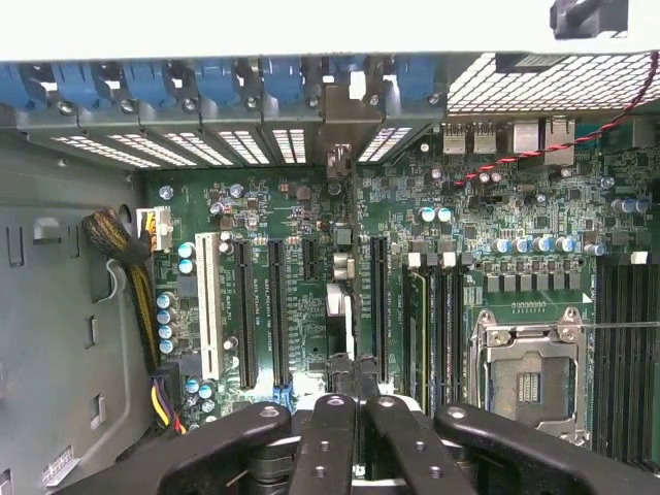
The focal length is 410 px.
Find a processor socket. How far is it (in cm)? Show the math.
Location: (527, 381)
Edges: (469, 379), (585, 376)
Span in the image = √((585 − 469)² + (379 − 376)²) = 116 px
True span ≈ 7.6 cm
Depth = focal length × true span ÷ span in the image = 410 × 7.6 ÷ 116 = 26.9 cm
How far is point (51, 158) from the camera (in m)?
0.16
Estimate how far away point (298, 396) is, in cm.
25.2
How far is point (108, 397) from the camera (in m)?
0.20
